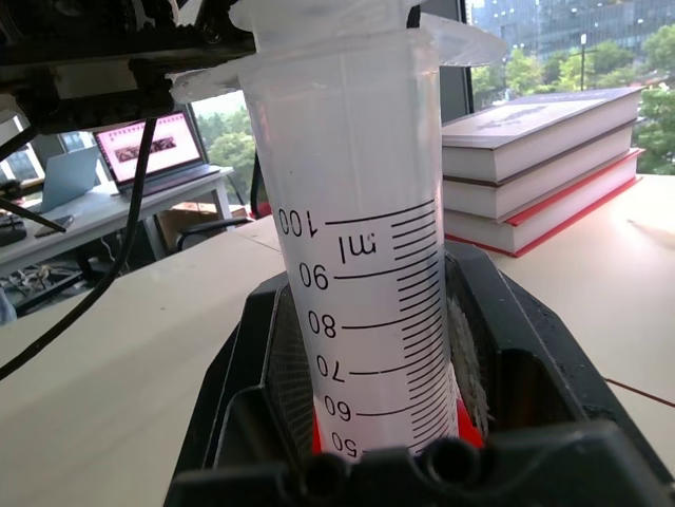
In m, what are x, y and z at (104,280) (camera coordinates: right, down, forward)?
(-0.122, 0.015, 0.219)

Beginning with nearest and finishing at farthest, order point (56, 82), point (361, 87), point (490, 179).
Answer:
point (361, 87)
point (56, 82)
point (490, 179)

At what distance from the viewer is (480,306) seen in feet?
0.23

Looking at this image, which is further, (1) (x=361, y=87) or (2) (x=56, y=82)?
(2) (x=56, y=82)

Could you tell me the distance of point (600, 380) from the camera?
2.45 inches

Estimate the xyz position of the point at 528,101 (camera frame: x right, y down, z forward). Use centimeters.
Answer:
(23.9, -18.3, 49.6)

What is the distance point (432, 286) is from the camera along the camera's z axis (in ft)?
0.26

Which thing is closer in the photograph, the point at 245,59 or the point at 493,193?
the point at 245,59

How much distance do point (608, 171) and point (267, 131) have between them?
50.0 centimetres

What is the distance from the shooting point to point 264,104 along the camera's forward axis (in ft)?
0.23

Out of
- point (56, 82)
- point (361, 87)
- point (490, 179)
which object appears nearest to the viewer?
point (361, 87)

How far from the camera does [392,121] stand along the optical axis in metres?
0.07

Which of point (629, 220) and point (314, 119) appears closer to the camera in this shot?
point (314, 119)

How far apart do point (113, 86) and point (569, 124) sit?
42.1cm

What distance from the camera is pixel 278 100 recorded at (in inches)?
2.66

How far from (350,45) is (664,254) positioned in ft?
1.35

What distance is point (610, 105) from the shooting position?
419 mm

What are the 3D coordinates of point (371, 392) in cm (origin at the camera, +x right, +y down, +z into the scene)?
(0.8, 2.9, 8.4)

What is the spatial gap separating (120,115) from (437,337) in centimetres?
9.3

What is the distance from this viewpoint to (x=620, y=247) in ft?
1.25

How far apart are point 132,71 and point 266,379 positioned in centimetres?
8.3

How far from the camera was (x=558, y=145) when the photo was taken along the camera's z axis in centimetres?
40.4
